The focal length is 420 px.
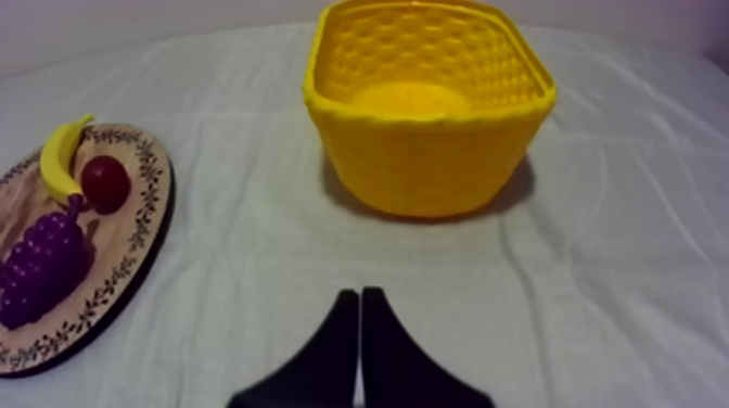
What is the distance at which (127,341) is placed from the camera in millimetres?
258

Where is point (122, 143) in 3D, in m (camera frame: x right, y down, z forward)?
(-0.277, -0.068, 0.395)

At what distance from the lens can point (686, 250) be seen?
30.9 cm

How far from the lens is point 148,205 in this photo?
0.331 m

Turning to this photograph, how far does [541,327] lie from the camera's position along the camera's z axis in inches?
10.62

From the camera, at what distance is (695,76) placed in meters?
0.531

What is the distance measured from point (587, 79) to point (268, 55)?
1.392 ft

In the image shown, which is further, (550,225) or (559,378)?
(550,225)

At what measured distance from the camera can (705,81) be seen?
1.712 ft

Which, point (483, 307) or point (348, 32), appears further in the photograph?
point (348, 32)

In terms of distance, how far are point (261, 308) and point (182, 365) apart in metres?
0.070

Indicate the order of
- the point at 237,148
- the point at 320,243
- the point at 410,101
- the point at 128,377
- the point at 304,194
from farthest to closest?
the point at 410,101, the point at 237,148, the point at 304,194, the point at 320,243, the point at 128,377

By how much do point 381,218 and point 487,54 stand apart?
0.669ft

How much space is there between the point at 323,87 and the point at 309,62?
0.045 metres

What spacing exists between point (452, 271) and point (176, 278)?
0.210m

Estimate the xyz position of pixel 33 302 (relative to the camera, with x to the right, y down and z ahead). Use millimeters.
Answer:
(-273, 76, 246)

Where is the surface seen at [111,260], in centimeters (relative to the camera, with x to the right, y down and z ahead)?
(-21.8, 4.5, 29.4)

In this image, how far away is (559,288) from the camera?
0.290m

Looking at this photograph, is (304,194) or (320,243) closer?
(320,243)

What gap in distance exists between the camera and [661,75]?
0.517m

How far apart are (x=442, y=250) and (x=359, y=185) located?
0.079m

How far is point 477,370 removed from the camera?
251 mm

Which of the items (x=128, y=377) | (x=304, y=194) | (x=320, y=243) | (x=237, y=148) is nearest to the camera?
(x=128, y=377)
